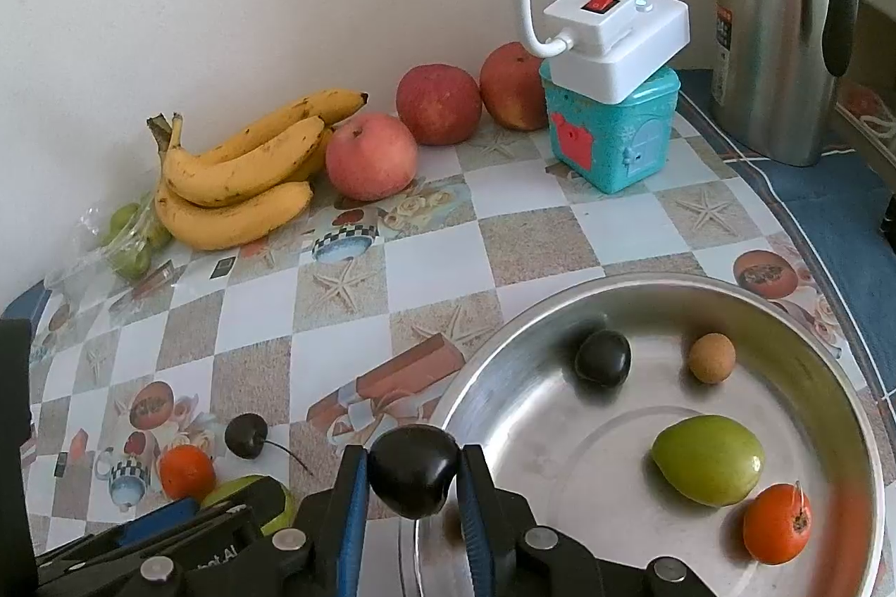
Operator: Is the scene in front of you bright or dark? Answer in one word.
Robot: Bright
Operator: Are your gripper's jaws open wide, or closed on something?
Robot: Closed on something
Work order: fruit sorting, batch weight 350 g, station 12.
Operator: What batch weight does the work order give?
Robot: 350 g
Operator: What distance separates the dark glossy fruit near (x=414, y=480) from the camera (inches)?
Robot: about 4.2 in
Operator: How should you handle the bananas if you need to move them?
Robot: Lift the bunch gently and avoid squeezing it, since bananas bruise easily.
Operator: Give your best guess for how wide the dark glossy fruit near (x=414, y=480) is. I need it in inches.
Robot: about 0.9 in
